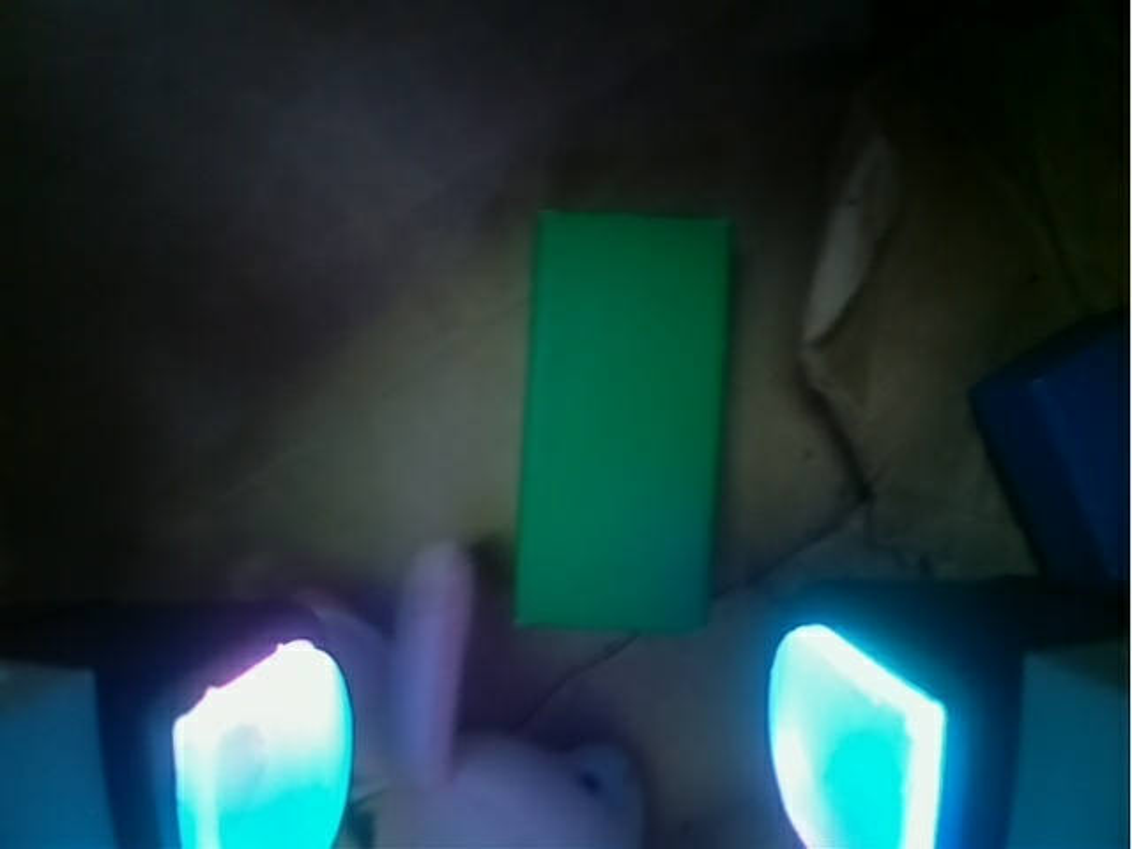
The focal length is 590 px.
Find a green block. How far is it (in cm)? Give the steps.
Pixel: (623, 420)
Edges: (611, 632), (636, 214)
Apparent size = sqrt((636 - 611)^2 + (632 - 214)^2) = 419 px
Physical size: about 5.5 cm
Distance from the camera = focal length * physical size / apparent size = 590 * 5.5 / 419 = 7.7 cm
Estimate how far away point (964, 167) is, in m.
0.083
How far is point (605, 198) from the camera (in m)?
0.084
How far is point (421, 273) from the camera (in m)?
0.085
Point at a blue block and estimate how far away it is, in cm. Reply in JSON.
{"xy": [1060, 453], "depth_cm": 7.3}
